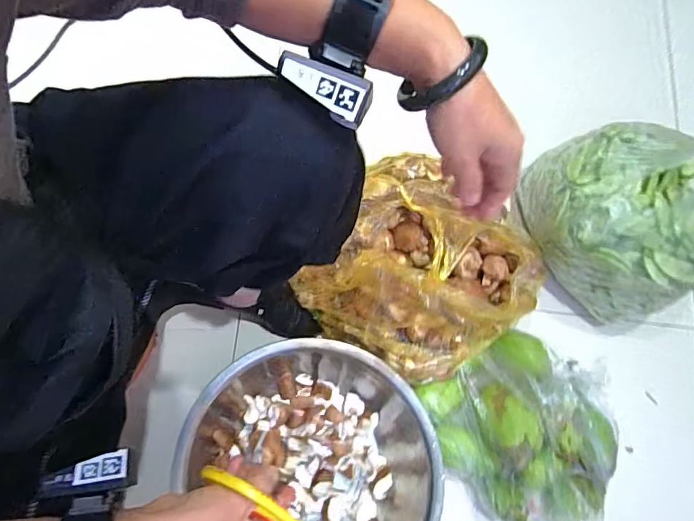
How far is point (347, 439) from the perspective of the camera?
731 millimetres

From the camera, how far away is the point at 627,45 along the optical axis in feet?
3.44

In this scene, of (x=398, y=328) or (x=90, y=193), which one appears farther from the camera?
(x=398, y=328)

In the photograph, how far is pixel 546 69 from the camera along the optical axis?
1130 mm

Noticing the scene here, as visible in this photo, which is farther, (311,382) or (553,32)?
(553,32)

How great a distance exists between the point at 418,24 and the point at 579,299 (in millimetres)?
651

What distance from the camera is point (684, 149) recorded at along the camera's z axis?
0.67 metres

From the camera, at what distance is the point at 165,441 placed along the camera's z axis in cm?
69.4

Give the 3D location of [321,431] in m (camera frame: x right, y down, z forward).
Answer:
(-0.041, 0.270, 0.728)

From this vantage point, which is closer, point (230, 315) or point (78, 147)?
point (78, 147)

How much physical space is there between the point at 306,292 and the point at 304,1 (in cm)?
47.2

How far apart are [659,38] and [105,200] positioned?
1141mm

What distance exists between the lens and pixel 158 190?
0.40 meters

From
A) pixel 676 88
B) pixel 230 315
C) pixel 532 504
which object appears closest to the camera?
pixel 532 504

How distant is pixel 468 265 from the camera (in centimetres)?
78.7

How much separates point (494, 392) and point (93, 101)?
0.65 meters

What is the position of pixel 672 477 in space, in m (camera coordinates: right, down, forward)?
(0.569, 0.381, 0.856)

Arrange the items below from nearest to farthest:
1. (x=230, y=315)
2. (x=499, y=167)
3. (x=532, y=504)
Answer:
(x=499, y=167) < (x=532, y=504) < (x=230, y=315)

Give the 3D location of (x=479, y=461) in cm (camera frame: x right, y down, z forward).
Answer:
(20.1, 30.7, 72.3)

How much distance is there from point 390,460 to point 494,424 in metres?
0.18

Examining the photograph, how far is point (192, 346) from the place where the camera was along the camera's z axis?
2.512 ft

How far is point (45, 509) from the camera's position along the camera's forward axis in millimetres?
333

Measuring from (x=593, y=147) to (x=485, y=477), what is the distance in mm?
520
